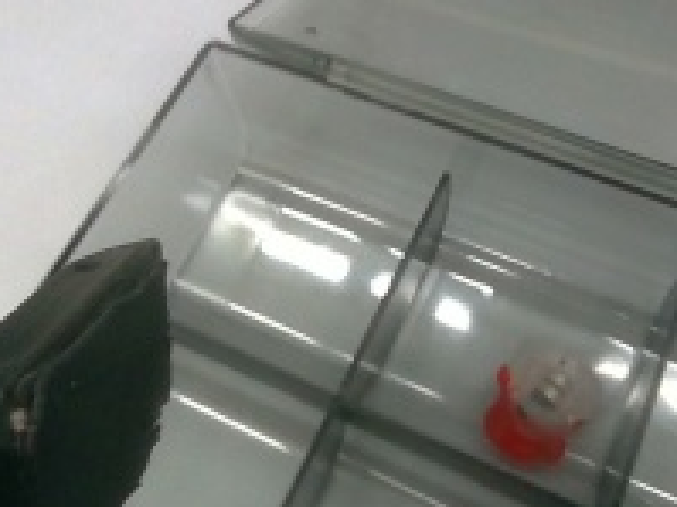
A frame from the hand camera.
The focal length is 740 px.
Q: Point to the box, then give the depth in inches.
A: column 171, row 151, 7.1 inches
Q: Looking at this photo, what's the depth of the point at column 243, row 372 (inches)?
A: 7.3 inches.
